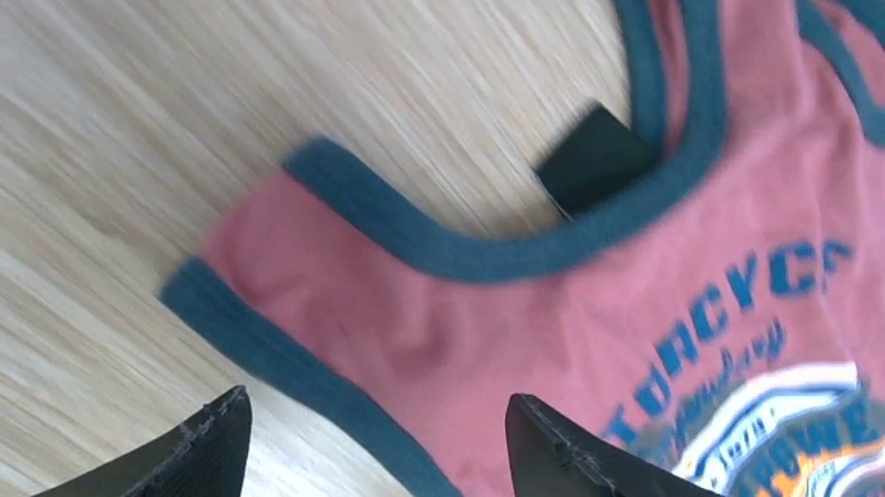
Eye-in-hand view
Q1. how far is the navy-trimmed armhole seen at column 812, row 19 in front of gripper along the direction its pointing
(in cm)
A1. 18.1

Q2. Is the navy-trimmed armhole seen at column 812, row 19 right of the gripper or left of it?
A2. right

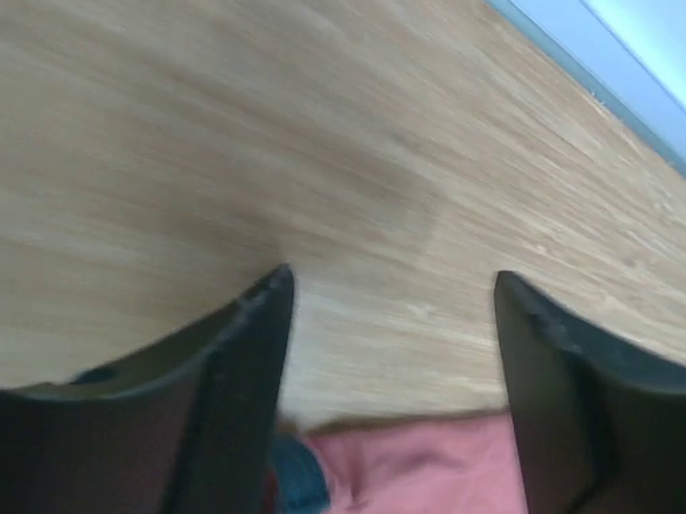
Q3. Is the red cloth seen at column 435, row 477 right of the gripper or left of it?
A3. right

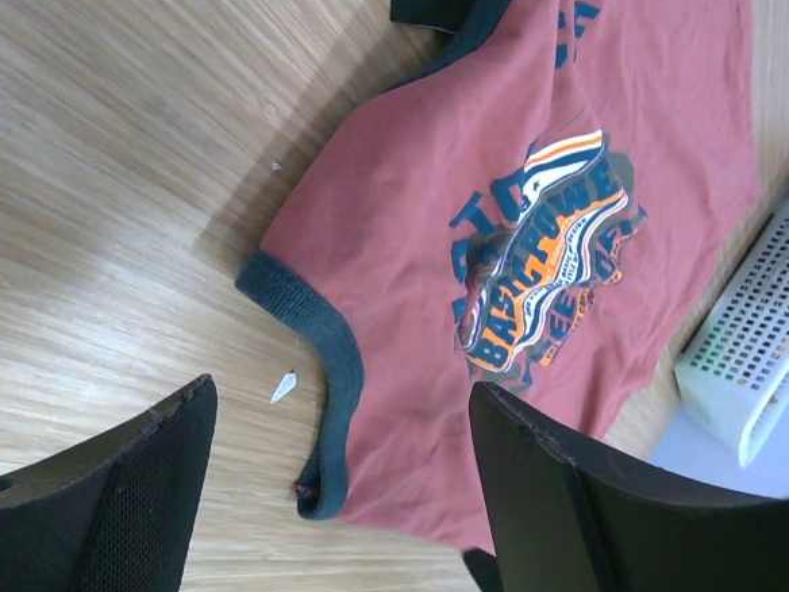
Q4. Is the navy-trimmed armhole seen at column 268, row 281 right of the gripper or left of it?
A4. left

